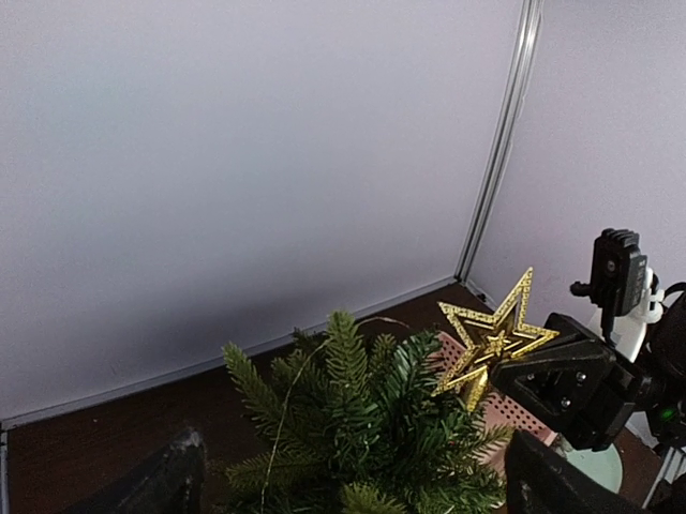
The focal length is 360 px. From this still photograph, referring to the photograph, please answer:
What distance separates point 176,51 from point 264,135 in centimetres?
17.8

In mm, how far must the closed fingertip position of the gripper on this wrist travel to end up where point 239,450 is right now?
509

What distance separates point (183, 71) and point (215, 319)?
1.382 ft

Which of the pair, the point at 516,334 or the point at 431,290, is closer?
the point at 516,334

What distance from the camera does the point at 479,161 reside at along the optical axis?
2.598 feet

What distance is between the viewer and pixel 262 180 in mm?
528

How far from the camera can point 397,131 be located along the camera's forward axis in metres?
0.616

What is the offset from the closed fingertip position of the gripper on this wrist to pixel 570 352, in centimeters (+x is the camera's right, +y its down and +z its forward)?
(13.8, 0.1, 10.4)

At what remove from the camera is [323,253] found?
26.69 inches

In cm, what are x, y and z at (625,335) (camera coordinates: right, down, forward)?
(19.3, 4.8, 20.2)

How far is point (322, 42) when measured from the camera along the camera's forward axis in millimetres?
454

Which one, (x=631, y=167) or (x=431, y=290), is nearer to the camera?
(x=631, y=167)

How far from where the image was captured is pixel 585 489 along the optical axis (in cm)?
5.6

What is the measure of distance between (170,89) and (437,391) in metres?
0.447

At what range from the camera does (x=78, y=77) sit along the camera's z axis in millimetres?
302

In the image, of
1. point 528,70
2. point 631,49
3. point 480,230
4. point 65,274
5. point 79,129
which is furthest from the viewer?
point 480,230

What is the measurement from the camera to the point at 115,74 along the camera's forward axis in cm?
32.8

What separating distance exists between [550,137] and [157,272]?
81.0 cm

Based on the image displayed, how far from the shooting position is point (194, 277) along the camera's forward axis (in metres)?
0.550

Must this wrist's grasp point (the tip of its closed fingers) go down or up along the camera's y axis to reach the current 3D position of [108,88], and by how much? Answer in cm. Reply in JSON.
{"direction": "up", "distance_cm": 27.1}

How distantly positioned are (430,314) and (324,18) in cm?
65.7

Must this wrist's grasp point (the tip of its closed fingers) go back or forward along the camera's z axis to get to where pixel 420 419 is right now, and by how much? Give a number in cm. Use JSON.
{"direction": "forward", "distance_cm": 10.9}

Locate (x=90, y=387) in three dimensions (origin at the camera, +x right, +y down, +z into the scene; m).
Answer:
(-0.488, 0.222, 0.526)

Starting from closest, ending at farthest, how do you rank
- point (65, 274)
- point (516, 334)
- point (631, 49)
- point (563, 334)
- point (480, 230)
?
point (516, 334) < point (563, 334) < point (65, 274) < point (631, 49) < point (480, 230)

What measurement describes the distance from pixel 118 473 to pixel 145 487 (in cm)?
55.7

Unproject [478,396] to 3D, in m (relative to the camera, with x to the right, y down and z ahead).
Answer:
(0.077, 0.079, 0.203)

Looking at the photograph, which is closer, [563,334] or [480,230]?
[563,334]
